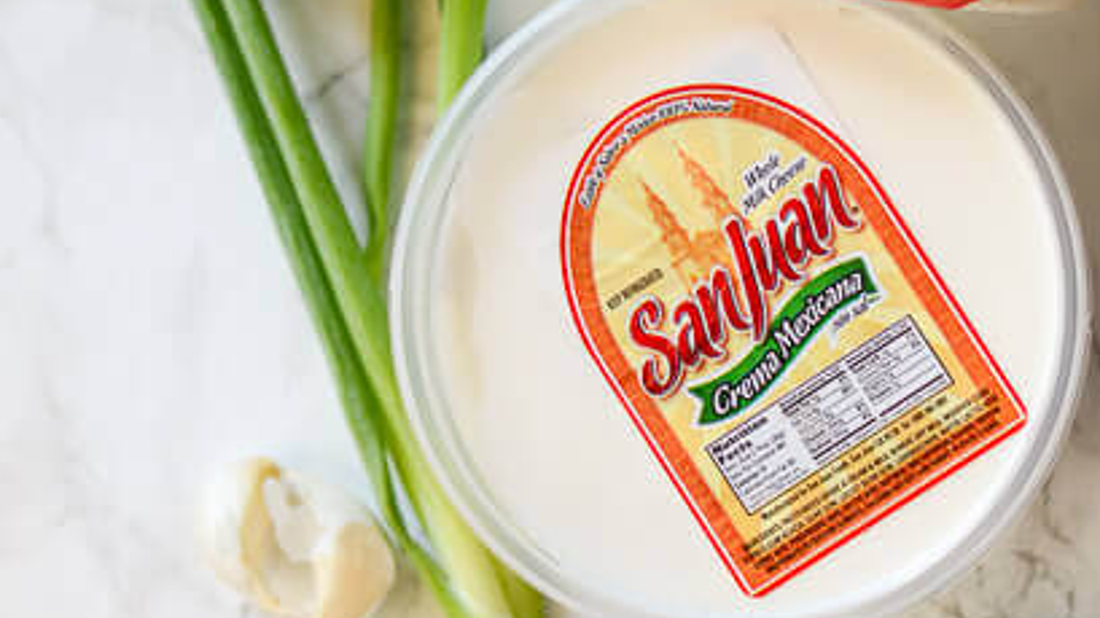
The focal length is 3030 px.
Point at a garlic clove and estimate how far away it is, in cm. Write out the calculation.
Pixel: (297, 546)
Endpoints: (211, 482), (375, 608)
Span in pixels = sqrt((375 - 211)^2 + (608 - 482)^2) = 207 px
Physical span ≈ 3.7 cm
Distance from the camera = focal length * physical span / span in pixels = 3030 * 3.7 / 207 = 54.2 cm
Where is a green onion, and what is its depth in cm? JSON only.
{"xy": [377, 407], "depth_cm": 54.0}
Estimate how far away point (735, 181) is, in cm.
50.7
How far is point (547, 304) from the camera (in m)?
0.51
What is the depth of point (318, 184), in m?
0.54
